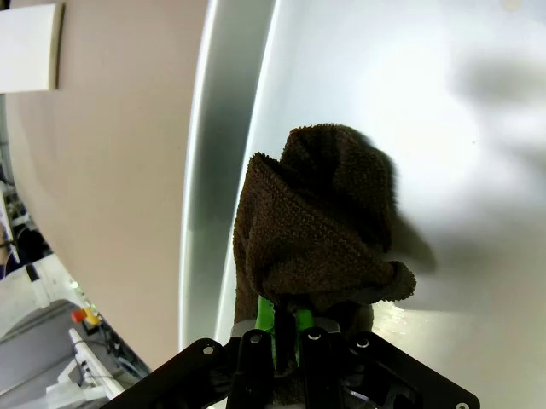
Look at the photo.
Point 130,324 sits 338 millimetres from the camera.
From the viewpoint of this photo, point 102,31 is 203 millimetres away.
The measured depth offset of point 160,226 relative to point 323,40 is 108 millimetres.
